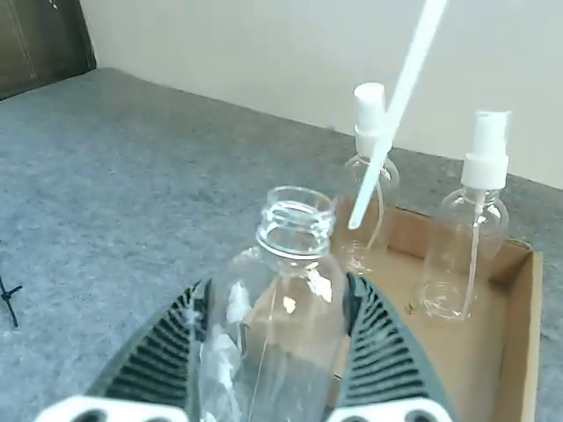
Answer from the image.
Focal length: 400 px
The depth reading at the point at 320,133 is 51.0 cm.
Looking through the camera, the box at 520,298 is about 26.8 cm away.
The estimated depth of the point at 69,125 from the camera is 52.5 cm.
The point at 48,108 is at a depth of 57.0 cm.
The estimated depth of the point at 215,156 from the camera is 46.1 cm.
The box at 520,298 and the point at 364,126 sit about 15.8 cm from each other.
